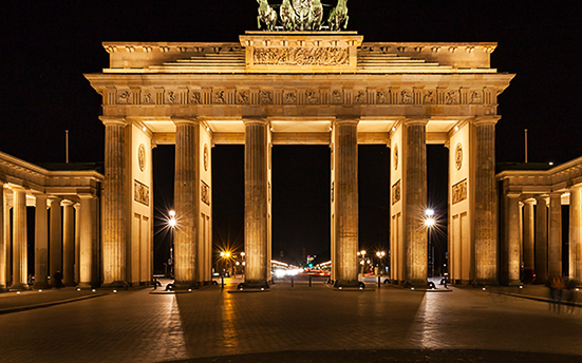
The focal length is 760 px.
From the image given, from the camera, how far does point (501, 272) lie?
54205 mm

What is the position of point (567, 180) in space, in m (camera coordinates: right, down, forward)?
(19.66, -0.08, 54.06)

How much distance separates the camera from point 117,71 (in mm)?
49094

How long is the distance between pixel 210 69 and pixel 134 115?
19.1 feet

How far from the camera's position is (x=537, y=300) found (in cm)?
3557

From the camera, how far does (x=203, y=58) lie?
164ft

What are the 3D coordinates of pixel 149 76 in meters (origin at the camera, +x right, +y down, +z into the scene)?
(-9.18, -6.84, 48.93)

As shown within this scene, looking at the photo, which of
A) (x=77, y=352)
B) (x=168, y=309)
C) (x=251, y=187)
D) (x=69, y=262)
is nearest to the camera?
(x=77, y=352)

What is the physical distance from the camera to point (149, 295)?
4067 centimetres

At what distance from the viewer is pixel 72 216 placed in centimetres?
6021

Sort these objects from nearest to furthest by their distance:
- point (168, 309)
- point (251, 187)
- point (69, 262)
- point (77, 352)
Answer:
point (77, 352) → point (168, 309) → point (251, 187) → point (69, 262)

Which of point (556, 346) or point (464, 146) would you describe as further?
point (464, 146)

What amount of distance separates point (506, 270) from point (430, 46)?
1691 centimetres

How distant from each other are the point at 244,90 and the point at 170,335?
103 feet

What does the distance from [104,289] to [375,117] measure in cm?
2039

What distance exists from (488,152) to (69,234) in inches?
1268

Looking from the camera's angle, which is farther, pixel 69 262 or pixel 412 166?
pixel 69 262

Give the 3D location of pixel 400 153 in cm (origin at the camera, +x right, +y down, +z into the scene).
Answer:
(755, -196, 5218)

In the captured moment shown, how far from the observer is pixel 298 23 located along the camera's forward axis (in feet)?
163

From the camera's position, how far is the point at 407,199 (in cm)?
4969

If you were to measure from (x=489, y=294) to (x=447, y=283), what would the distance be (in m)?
12.9

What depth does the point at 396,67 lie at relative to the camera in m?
50.0
